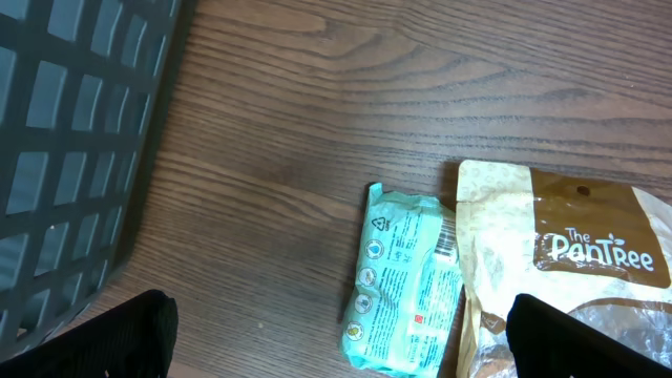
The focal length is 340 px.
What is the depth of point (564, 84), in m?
0.235
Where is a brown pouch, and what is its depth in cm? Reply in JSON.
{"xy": [565, 236], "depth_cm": 19.8}
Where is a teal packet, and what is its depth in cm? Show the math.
Location: (402, 306)
Edges: (356, 274), (458, 294)
Size in pixels = √((458 − 356)² + (294 − 274)²) = 104 px
Actual size ≈ 7.0 cm
Depth = focal length × actual size / size in pixels = 340 × 7.0 / 104 = 22.9 cm
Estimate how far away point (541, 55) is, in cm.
23.4
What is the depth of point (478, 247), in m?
0.225
